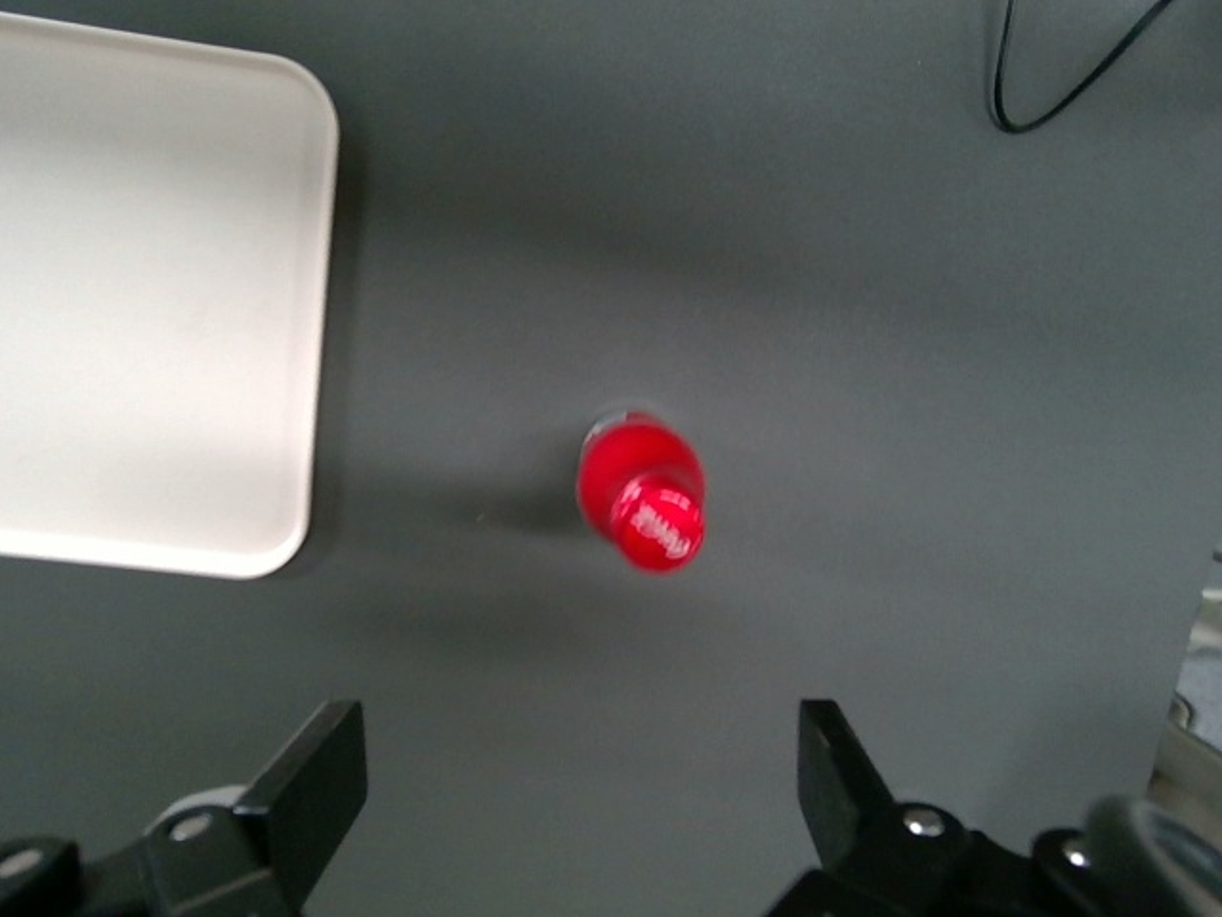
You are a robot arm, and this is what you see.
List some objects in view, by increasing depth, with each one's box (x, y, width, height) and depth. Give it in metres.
red bottle: [577, 413, 128, 160], 0.226 m
white tray: [0, 13, 338, 566], 0.367 m

